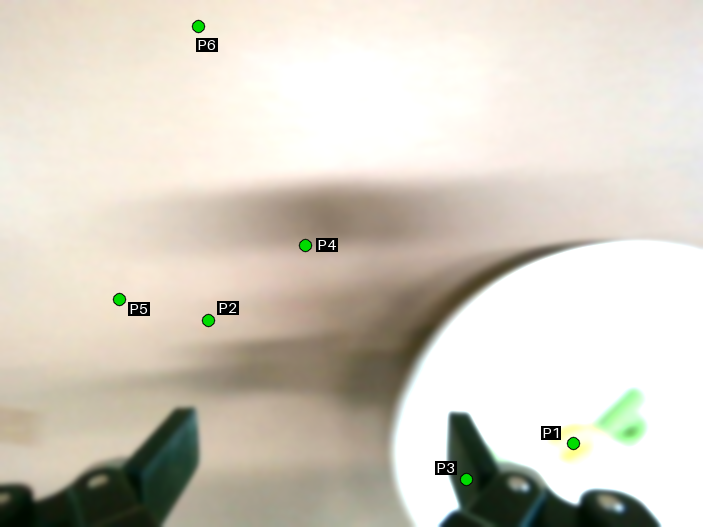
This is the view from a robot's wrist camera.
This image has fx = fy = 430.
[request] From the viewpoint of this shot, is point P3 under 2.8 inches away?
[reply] Nope.
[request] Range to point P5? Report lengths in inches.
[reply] 8.6
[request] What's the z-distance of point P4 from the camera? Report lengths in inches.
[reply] 8.3
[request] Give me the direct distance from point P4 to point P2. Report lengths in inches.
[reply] 2.6
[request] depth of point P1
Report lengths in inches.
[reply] 8.8
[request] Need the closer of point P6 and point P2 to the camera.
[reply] point P6
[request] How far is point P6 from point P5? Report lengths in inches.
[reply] 5.4
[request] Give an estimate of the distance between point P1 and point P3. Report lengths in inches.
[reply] 5.4
